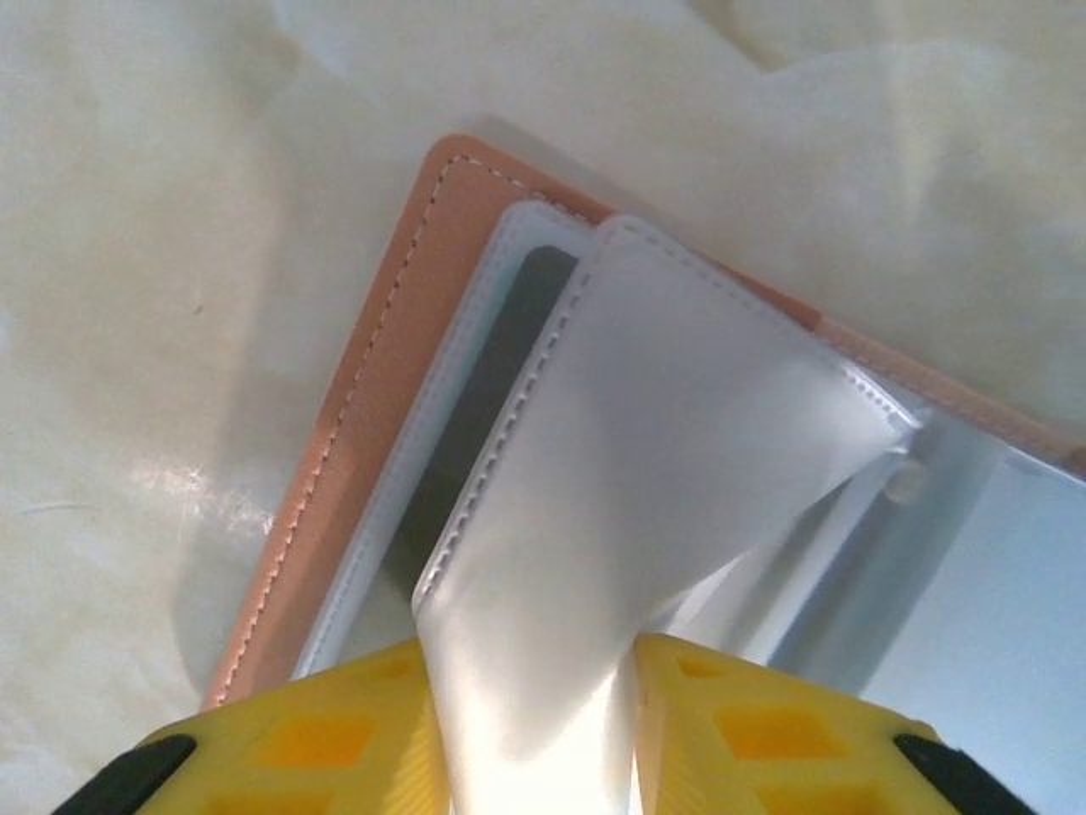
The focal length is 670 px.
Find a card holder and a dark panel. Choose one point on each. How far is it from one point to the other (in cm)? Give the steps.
Card holder: at (365, 399), depth: about 9.9 cm
Dark panel: at (484, 391), depth: about 9.4 cm
Offset across the image: about 1.8 cm
Depth offset = 9.9 - 9.4 = 0.5 cm
Total distance = sqrt(offset across the image^2 + depth offset^2) = sqrt(1.8^2 + 0.5^2) = 1.9 cm
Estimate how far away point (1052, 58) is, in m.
0.090
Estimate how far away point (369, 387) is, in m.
0.099
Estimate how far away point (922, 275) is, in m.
0.096
